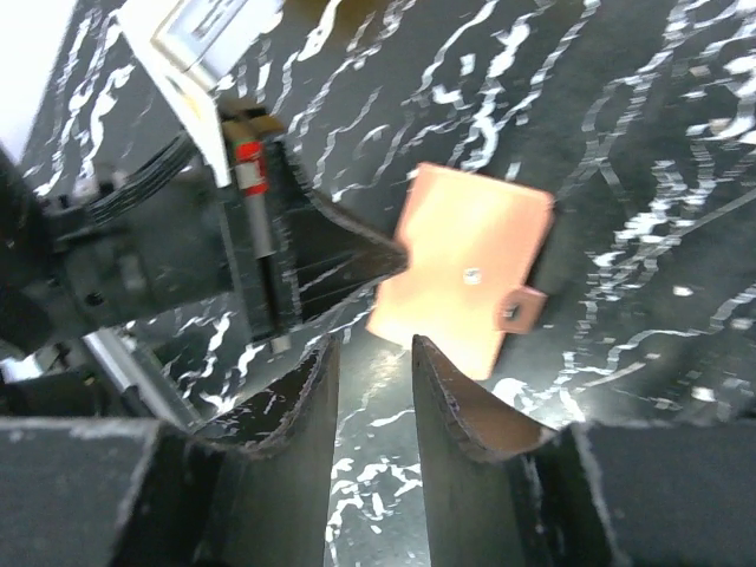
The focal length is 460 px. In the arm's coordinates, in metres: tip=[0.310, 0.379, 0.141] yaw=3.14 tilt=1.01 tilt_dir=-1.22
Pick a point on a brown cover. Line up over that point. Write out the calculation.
Brown cover: at (470, 230)
Spot straight below the gripper: (483, 332)
Gap right in the picture ≈ -0.005 m
Gap up in the picture ≈ 0.055 m
Picture right, in the arm's axes = (cos(yaw), sin(yaw)) = (cos(3.14), sin(3.14)) = (-1.000, 0.002)
Picture up, in the arm's axes = (-sin(yaw), cos(yaw)) = (-0.002, -1.000)
Move = gap right * picture right + gap up * picture up = -0.005 * (-1.000, 0.002) + 0.055 * (-0.002, -1.000) = (0.005, -0.055) m
Target = tip + move = (0.310, 0.379) + (0.005, -0.055) = (0.315, 0.324) m
Distance to move = sqrt(0.005^2 + (-0.055)^2) = 0.055 m
Lined up to begin with (within 0.02 m)? 0.055 >= 0.02, so no
